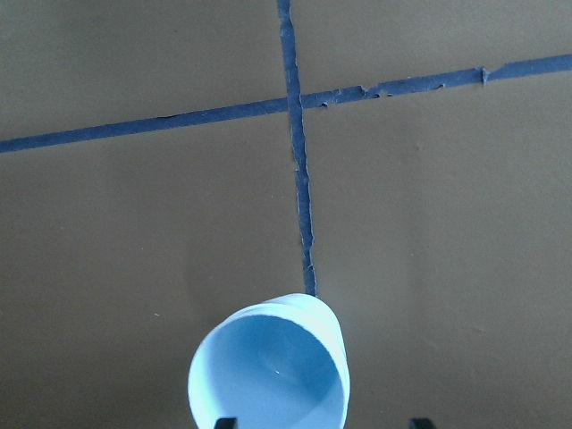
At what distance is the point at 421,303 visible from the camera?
10.91 inches

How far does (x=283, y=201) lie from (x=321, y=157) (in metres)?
0.041

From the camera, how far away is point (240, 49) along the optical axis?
300mm

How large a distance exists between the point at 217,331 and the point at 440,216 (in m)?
0.160

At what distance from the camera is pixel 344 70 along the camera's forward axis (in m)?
0.286

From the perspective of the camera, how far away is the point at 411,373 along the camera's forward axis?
0.914 ft

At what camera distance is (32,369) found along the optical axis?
0.335 meters

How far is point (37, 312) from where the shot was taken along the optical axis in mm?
334

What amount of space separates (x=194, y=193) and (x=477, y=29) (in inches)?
8.79

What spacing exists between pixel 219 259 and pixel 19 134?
0.651 feet

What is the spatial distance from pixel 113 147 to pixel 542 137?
30.2 cm

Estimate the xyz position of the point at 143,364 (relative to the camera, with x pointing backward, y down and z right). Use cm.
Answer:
(-31.6, 11.6, -11.0)

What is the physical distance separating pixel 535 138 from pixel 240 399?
0.243 meters

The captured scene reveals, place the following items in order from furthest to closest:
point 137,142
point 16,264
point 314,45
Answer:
point 16,264 > point 137,142 > point 314,45

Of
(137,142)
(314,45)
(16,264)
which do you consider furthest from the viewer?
(16,264)

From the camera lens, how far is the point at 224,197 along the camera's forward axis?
0.994 ft

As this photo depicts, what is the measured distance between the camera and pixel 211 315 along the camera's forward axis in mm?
306

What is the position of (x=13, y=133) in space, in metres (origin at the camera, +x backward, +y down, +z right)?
(-0.338, -0.065, -0.224)

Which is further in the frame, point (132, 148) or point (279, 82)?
point (132, 148)

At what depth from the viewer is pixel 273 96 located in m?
0.295

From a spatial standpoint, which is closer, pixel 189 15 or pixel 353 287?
pixel 353 287

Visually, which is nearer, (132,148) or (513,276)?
(513,276)

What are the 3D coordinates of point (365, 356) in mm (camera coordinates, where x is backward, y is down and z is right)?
(-284, 98, 54)
